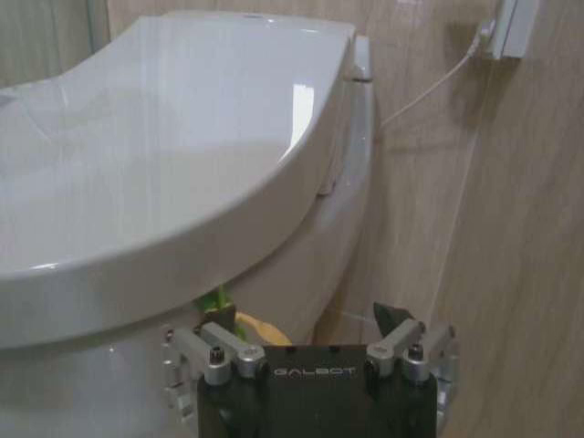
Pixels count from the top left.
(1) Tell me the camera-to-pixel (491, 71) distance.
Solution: 58.4 centimeters.
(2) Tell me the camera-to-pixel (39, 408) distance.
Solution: 19.6 centimeters.
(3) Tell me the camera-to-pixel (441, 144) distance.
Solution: 63.5 centimeters.
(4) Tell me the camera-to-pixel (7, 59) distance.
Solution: 71.1 centimeters.
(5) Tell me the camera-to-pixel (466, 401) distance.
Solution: 49.5 centimeters.
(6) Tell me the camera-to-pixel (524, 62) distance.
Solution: 50.0 centimeters.
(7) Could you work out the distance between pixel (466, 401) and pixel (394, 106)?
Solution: 46.6 centimeters.
